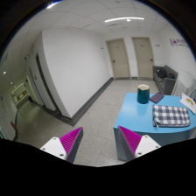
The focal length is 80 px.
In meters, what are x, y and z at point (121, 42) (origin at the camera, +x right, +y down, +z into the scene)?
(1.173, -2.714, 2.878)

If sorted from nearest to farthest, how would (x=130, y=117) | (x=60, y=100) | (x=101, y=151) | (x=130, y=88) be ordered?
(x=130, y=117) < (x=101, y=151) < (x=60, y=100) < (x=130, y=88)

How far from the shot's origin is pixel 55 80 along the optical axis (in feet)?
4.702

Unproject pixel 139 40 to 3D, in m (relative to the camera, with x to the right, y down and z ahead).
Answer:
(1.963, -2.706, 2.403)

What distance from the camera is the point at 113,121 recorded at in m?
1.561

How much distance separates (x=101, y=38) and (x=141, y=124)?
13.530 ft

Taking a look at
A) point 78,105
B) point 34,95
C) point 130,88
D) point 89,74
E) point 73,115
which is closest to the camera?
point 73,115

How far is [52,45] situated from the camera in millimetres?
1145

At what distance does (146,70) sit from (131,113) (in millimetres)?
3634

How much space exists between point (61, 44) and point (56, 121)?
2.130 metres

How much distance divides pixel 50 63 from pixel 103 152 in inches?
76.95

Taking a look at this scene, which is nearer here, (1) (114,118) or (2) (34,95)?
(1) (114,118)

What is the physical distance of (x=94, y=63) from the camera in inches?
105.08

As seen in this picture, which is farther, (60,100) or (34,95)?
(34,95)

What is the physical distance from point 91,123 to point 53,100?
4.201ft

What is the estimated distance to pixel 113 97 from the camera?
2388 millimetres

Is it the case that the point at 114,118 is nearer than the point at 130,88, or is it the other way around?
the point at 114,118

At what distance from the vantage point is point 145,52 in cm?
259.9

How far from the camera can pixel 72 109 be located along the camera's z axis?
1.880m

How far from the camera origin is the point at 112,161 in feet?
2.683

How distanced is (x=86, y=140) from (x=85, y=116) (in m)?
0.717

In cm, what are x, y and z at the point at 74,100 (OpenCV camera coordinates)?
(-62.8, 6.2, 192.4)

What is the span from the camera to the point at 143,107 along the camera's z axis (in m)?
0.476
